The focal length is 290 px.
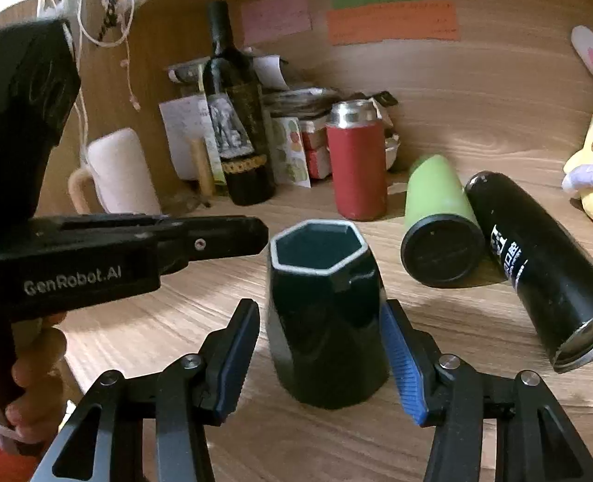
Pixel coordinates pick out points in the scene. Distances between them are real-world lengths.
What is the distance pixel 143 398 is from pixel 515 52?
489mm

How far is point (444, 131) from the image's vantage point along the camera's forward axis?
36.8 centimetres

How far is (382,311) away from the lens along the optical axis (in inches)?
4.47

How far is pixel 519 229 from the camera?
0.526 ft

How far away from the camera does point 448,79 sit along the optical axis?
32.1cm

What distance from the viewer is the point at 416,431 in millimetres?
117

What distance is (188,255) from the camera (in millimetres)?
111

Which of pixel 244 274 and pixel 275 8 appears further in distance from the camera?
pixel 275 8

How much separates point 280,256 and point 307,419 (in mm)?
94

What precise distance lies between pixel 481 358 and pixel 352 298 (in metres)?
0.110

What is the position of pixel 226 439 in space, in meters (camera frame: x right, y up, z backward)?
(-0.042, -0.112, -0.131)

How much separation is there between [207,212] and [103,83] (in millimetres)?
275

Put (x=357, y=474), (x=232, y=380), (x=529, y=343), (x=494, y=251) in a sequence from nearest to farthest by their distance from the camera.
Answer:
(x=232, y=380) → (x=357, y=474) → (x=529, y=343) → (x=494, y=251)

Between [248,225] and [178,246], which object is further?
[248,225]

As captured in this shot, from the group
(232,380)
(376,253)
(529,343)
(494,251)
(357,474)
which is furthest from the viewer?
(376,253)

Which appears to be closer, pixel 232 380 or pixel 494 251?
pixel 232 380

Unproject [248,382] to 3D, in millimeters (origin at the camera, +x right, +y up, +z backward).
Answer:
(-32, -89, -165)

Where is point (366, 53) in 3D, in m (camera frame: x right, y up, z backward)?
(0.102, 0.290, -0.364)

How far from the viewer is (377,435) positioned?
0.121 meters

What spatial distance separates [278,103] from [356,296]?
0.333m

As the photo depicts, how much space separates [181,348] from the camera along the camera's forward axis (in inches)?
7.68

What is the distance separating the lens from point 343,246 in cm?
13.5

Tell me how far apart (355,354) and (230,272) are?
0.176 meters
